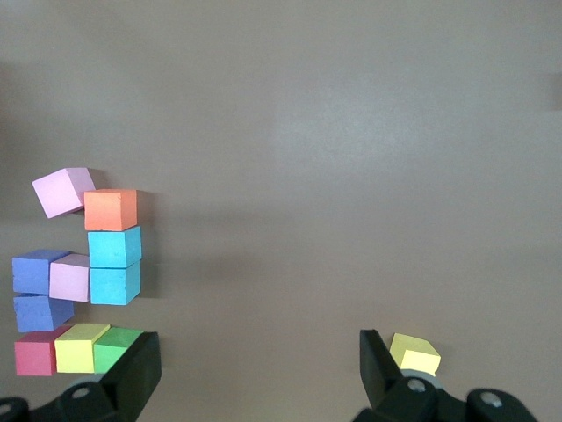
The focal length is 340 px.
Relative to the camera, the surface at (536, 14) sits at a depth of 54.8cm.
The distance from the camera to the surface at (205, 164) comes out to 58.5cm.
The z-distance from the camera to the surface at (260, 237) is 60.1cm.
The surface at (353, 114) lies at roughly 57.1cm from the camera.
